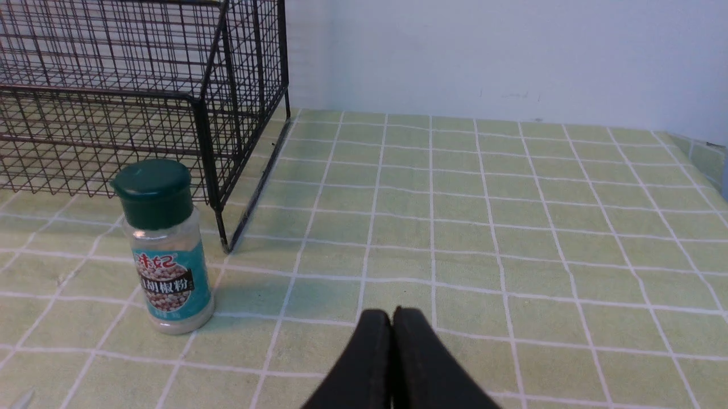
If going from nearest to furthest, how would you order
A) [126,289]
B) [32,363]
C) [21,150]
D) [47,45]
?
[32,363] < [126,289] < [21,150] < [47,45]

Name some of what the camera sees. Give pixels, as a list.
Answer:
- small clear shaker [165, 249]
- black mesh rack [131, 85]

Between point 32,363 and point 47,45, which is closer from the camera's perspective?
point 32,363

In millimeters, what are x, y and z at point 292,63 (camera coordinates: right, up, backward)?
(-88, 161, -554)

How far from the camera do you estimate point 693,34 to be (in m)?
0.502

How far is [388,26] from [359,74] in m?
0.060

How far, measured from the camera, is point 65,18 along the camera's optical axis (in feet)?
1.731

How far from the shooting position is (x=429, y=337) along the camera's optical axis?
99 millimetres

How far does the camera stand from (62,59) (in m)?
0.557

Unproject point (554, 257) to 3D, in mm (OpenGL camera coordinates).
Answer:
(133, -32, -383)

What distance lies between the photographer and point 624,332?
32.3 cm

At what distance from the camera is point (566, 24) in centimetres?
50.6

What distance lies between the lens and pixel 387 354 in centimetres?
9.3

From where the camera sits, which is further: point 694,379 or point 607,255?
point 607,255

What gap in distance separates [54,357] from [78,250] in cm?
9.9

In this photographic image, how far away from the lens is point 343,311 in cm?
33.1

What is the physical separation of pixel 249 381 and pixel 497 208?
248mm

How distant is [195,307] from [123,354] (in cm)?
4.7
